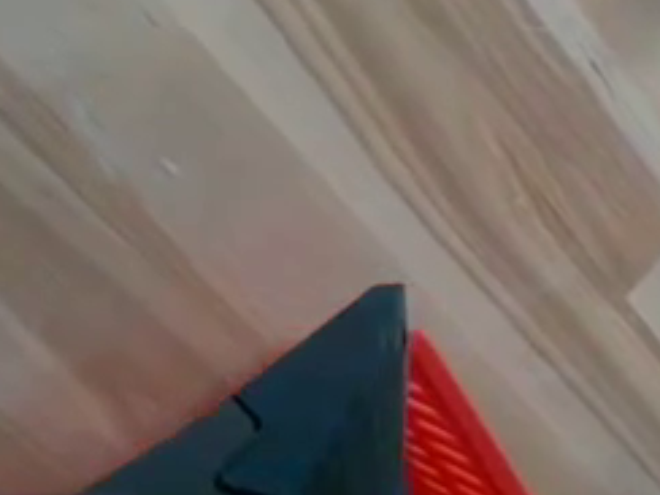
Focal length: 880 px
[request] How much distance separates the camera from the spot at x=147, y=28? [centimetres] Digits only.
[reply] 20.8
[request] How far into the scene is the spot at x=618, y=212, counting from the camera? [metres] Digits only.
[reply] 0.256
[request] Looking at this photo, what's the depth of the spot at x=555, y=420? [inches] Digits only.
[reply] 10.2
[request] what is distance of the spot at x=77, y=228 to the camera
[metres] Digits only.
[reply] 0.211
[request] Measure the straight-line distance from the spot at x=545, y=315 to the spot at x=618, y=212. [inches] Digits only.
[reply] 1.5
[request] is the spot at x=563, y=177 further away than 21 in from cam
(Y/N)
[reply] N.
